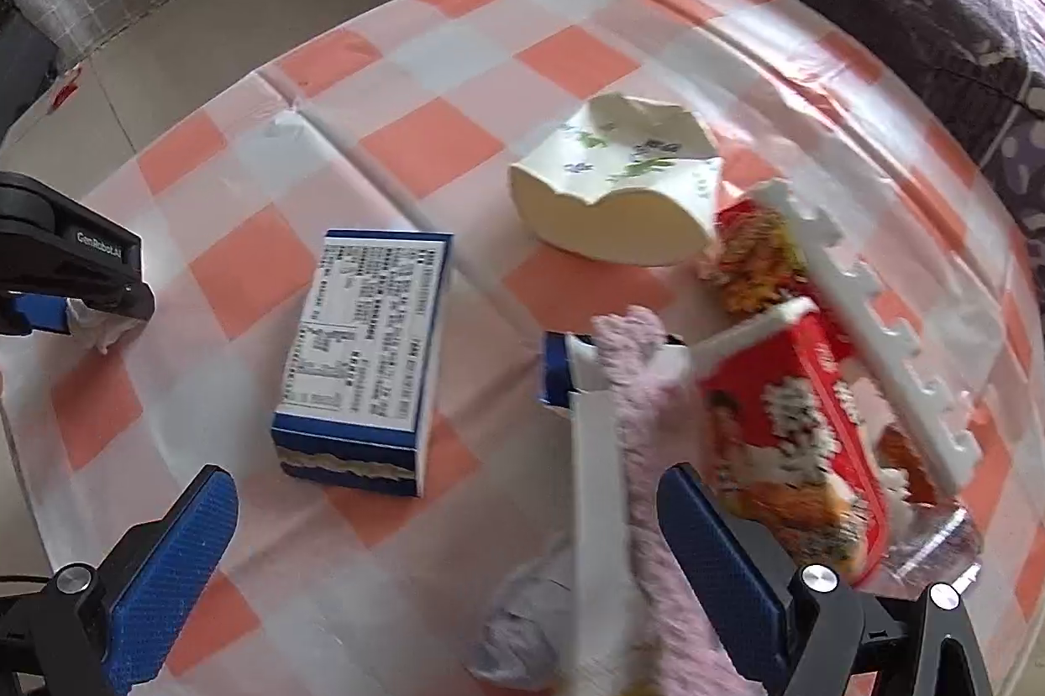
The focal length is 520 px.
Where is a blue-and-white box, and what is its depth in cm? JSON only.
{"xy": [367, 360], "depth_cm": 19.2}
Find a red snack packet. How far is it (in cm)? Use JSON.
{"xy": [795, 444], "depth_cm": 11.0}
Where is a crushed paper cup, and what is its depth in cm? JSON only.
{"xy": [619, 192], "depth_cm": 18.1}
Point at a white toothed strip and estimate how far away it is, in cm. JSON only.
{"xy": [879, 360], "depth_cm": 14.2}
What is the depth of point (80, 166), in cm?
68.7
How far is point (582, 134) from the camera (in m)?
0.22
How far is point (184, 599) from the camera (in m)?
0.08
